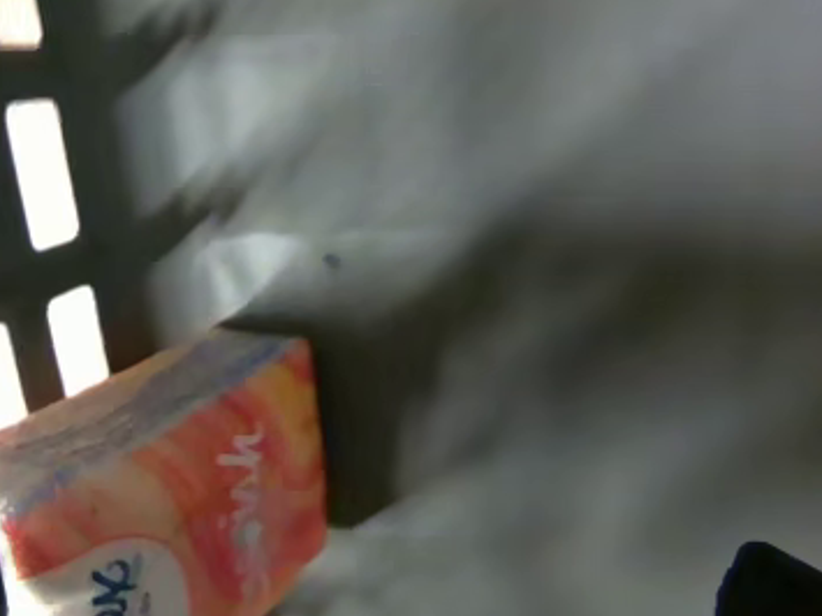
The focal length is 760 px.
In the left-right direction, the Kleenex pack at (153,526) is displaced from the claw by 3 cm left.
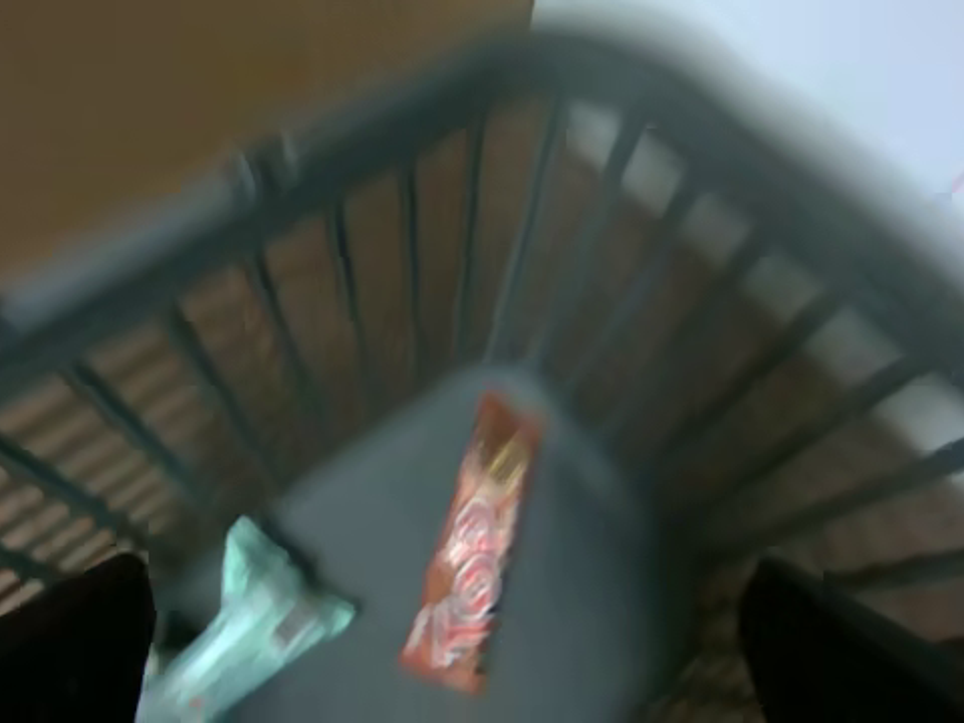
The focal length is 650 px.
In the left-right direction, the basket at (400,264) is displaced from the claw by 2 cm left.
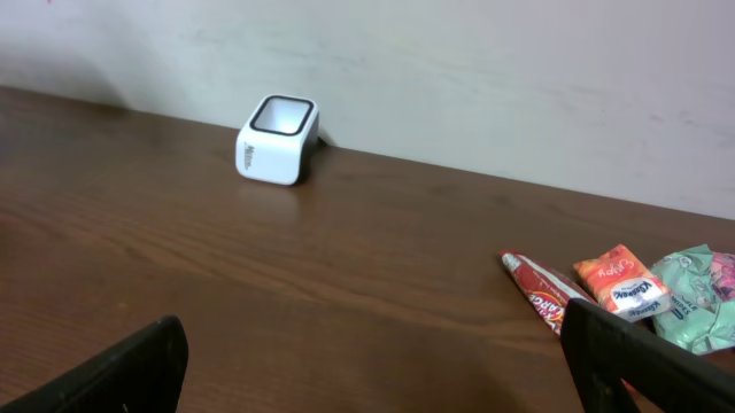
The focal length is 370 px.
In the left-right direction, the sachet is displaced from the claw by 16 cm right.
